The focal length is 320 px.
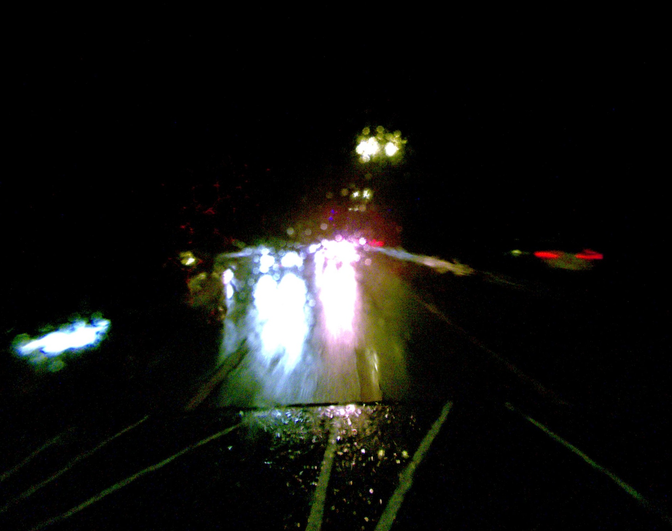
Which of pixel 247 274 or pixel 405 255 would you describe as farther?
pixel 405 255

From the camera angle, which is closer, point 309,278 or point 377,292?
point 377,292

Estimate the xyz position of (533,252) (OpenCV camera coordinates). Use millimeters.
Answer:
(6719, -431, 10860)

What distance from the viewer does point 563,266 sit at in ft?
30.8

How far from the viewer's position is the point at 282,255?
16682 mm

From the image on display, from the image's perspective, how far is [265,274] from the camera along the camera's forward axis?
16246 millimetres

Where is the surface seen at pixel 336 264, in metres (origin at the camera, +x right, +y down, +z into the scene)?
(0.03, -0.05, 22.70)

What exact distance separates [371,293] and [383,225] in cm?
2123

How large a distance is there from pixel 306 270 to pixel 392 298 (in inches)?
388

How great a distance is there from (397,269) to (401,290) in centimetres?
636

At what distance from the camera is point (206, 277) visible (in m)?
6.23

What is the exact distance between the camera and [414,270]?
48.9ft

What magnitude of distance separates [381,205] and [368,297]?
72.1 ft

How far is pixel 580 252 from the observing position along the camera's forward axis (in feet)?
29.6

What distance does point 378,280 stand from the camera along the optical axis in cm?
1330

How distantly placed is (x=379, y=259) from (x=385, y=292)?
49.1ft

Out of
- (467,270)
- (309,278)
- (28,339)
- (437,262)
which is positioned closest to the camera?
(28,339)

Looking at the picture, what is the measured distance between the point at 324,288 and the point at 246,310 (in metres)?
3.76

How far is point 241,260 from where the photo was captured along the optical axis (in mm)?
28575

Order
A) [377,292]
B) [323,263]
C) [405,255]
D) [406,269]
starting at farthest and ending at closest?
1. [323,263]
2. [405,255]
3. [406,269]
4. [377,292]

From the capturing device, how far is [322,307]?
8.37 m

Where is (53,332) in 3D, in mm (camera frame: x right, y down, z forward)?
(-2802, 660, 3310)

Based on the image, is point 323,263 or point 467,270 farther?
point 323,263
